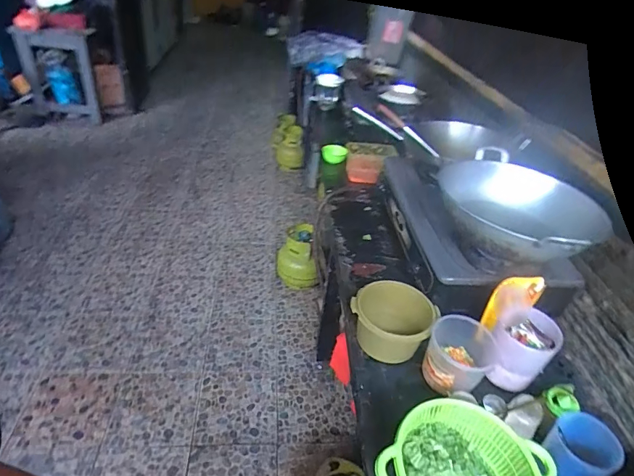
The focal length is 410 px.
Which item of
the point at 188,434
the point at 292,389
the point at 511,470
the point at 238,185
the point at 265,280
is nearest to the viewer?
the point at 511,470

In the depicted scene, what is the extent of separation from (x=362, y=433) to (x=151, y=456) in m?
0.904

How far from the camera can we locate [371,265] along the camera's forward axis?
1.308 metres

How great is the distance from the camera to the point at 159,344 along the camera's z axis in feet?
5.825

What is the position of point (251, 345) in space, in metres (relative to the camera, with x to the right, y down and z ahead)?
(-0.288, 0.473, 1.820)

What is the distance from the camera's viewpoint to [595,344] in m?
1.155

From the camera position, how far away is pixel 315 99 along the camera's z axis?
2480 millimetres

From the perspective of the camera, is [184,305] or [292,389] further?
[184,305]

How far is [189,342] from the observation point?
1.787 meters

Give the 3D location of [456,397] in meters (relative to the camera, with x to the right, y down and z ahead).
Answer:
(0.278, 0.317, 0.825)

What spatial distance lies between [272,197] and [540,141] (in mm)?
1833

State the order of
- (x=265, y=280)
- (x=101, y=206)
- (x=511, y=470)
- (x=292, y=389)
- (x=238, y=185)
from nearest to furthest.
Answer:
(x=511, y=470)
(x=292, y=389)
(x=265, y=280)
(x=101, y=206)
(x=238, y=185)

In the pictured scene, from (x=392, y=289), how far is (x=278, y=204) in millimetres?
1845

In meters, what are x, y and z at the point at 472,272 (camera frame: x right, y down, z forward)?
(0.403, 0.089, 1.073)

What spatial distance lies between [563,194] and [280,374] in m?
1.220

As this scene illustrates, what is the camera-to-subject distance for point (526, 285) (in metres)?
0.989

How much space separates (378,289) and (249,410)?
0.855 m

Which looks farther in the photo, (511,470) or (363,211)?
(363,211)

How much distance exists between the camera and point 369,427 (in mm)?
862

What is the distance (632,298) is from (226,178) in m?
2.389

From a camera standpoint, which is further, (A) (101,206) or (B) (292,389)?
(A) (101,206)

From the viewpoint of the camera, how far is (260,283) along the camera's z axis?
7.048 feet

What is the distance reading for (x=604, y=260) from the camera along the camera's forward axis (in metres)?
1.132
